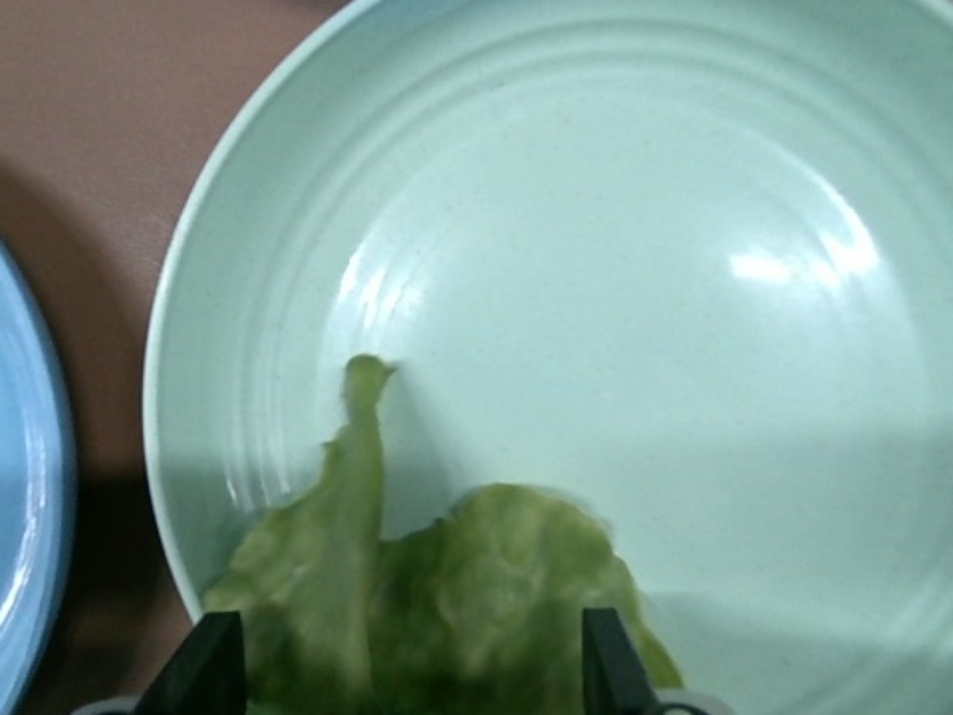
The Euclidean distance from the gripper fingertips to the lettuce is 0.9 cm.
